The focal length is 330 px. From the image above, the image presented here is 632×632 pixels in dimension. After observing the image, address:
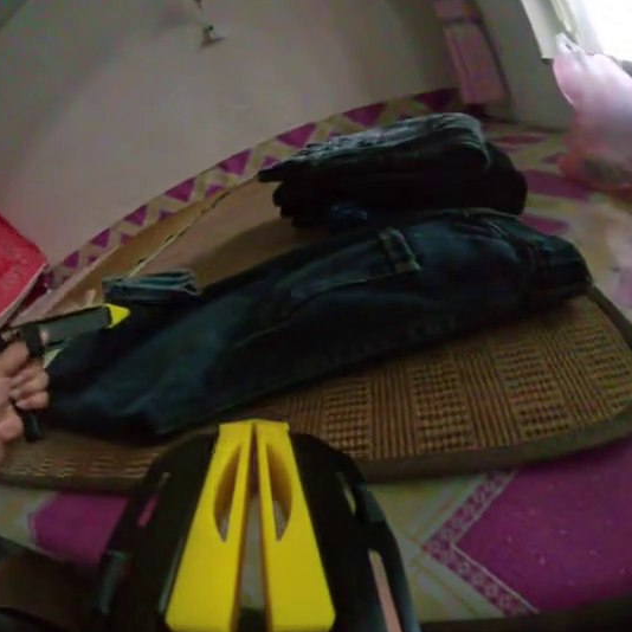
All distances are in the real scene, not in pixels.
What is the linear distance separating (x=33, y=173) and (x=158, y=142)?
1.234 meters

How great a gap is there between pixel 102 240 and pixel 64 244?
44.5 centimetres

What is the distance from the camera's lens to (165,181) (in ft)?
8.028

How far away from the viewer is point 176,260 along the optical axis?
121.7 centimetres

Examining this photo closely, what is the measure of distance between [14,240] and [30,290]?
552mm

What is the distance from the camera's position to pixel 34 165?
221.2cm

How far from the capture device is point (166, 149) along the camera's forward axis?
2.310m

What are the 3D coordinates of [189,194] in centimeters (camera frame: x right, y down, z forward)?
(-92.7, -99.7, 251.3)

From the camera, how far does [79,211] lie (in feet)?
8.202

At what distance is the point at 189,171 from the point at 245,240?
1748mm

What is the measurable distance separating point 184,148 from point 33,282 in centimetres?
191.0

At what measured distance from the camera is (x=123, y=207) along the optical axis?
99.40 inches

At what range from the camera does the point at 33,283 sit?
255.2cm

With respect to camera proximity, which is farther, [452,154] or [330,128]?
[330,128]

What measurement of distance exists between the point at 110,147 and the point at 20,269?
145.5 cm

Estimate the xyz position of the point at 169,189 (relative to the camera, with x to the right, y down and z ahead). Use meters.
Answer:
(-1.083, -1.057, 2.485)

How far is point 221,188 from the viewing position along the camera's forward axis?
2498 mm

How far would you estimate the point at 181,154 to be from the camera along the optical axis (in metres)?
2.343

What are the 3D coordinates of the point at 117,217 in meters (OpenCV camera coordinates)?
(-1.610, -0.948, 2.568)

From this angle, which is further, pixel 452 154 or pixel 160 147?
pixel 160 147
